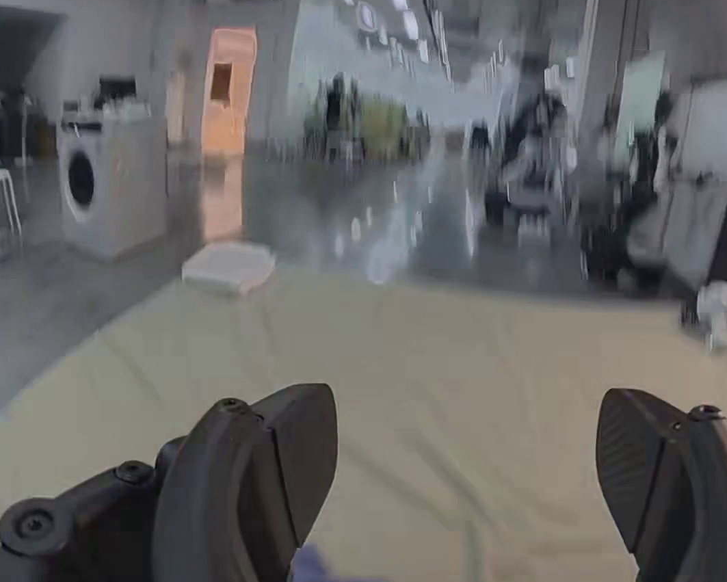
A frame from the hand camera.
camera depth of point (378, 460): 62.0 cm
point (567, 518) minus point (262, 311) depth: -63.3 cm
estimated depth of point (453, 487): 56.4 cm
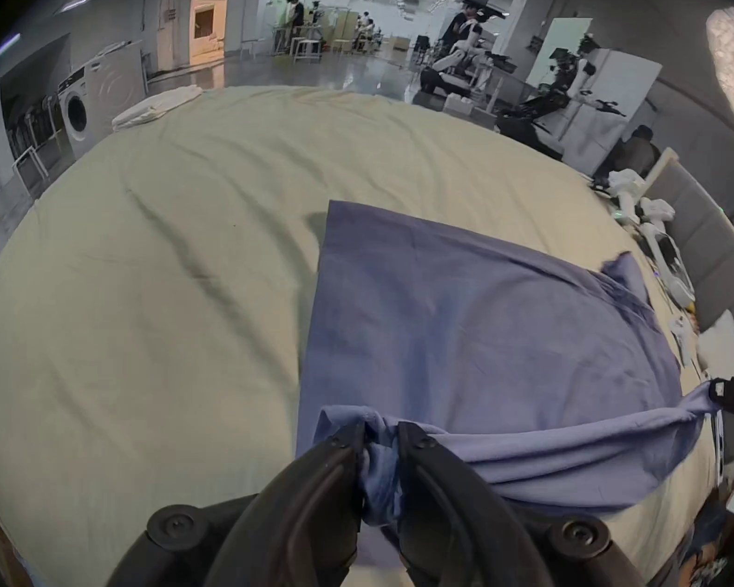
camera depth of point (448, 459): 7.1 cm
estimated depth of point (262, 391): 16.4 cm
